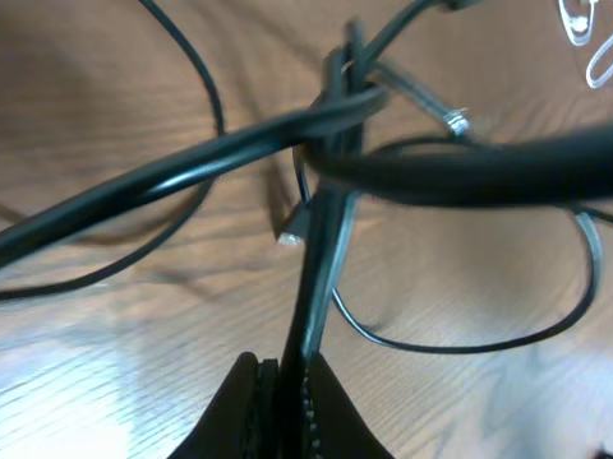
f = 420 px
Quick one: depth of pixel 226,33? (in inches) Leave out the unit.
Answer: 8.7
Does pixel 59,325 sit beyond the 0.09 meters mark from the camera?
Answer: yes
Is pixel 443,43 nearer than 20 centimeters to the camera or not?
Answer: no
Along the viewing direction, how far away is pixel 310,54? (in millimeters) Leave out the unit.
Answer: 257
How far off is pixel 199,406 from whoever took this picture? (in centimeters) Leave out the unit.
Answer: 20.6
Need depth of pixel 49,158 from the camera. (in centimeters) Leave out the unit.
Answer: 16.7
